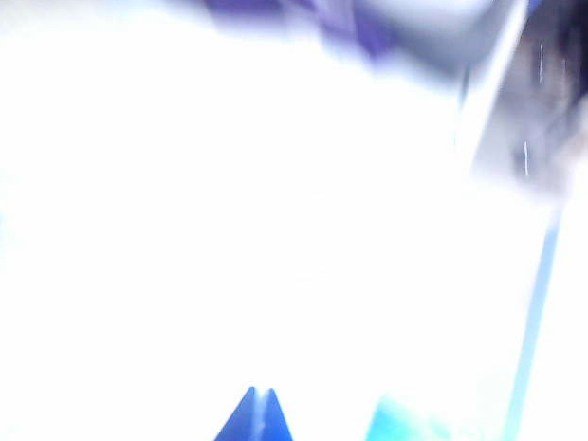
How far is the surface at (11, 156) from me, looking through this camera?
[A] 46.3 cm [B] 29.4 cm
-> B
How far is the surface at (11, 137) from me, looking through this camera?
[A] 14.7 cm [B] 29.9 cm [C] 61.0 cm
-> B
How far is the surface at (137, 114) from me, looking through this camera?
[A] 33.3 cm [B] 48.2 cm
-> A
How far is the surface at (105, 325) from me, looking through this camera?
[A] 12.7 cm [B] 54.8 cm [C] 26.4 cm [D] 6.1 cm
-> C
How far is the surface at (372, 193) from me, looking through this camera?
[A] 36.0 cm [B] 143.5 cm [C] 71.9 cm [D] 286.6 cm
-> A
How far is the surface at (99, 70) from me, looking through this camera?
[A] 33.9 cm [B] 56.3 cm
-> A
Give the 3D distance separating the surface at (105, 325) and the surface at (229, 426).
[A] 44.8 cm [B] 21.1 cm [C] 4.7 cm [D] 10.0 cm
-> B
